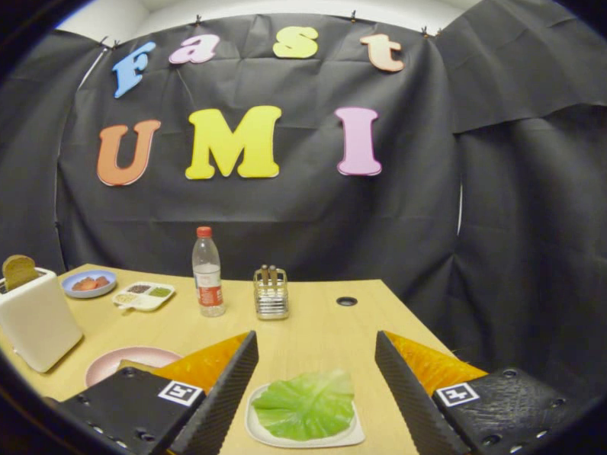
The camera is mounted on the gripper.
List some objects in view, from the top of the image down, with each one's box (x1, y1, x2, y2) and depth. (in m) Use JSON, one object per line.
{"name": "orange letter", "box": [360, 34, 404, 72], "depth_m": 0.781}
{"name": "yellow letter", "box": [185, 106, 281, 179], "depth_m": 0.819}
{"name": "pink letter", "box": [335, 107, 381, 176], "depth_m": 0.874}
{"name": "plastic bottle", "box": [192, 226, 226, 317], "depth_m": 0.469}
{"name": "metal toast rack", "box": [253, 264, 289, 319], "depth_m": 0.512}
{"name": "white plate", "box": [111, 281, 175, 311], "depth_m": 0.462}

